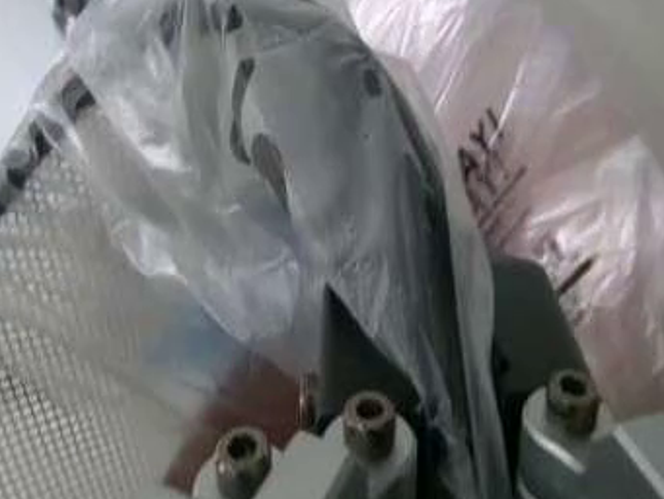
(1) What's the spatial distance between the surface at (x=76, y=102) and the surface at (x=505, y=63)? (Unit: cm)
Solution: Estimated: 22.6 cm.
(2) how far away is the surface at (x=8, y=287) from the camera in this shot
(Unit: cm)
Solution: I'd estimate 20.0 cm.
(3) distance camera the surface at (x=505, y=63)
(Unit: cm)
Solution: I'd estimate 32.8 cm.
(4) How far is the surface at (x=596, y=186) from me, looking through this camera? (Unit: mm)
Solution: Its depth is about 319 mm.
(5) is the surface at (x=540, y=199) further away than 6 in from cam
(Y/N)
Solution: Y.
